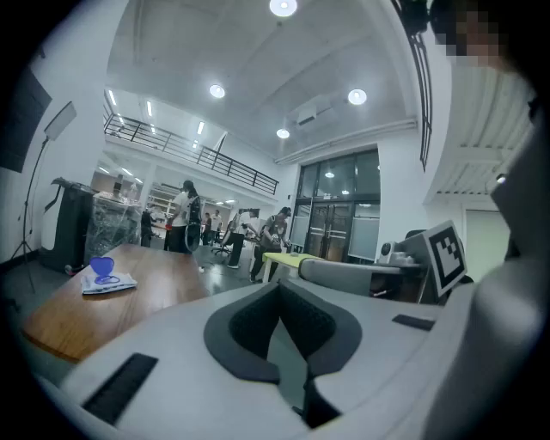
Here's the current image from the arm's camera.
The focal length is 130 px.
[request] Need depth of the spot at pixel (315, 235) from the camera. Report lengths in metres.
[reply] Approx. 4.957 m
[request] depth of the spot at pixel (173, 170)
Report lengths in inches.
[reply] Approx. 136.0 in
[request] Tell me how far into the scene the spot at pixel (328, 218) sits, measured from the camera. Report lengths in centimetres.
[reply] Approx. 469.9 cm
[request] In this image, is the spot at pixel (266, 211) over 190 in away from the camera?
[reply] Yes
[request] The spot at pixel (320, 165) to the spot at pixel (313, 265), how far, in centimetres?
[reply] Approx. 610.3 cm
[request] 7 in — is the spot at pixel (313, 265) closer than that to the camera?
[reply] Yes
